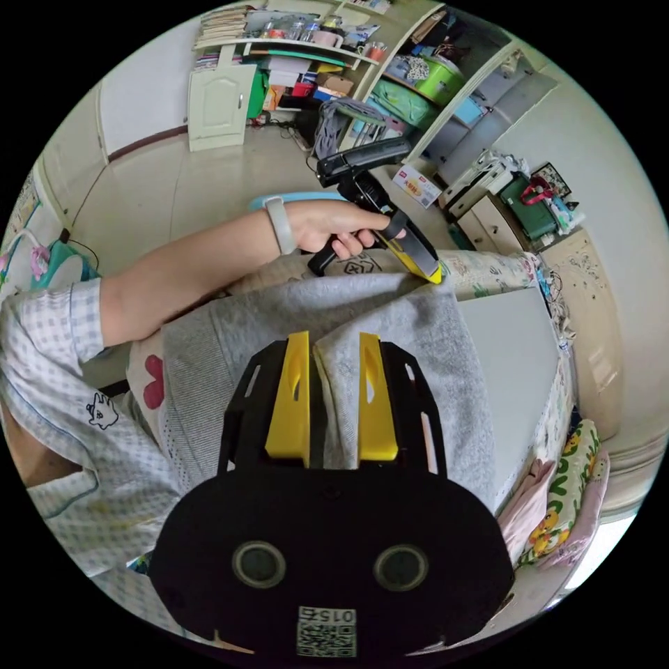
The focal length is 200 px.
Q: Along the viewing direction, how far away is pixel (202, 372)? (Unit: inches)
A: 7.5
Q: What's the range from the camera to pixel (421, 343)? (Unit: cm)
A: 29.1
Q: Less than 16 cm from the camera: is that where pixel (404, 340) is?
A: No.
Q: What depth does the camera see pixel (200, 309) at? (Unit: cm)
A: 21.3
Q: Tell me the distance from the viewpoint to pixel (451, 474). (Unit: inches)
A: 9.4
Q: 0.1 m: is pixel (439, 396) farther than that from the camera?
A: Yes.
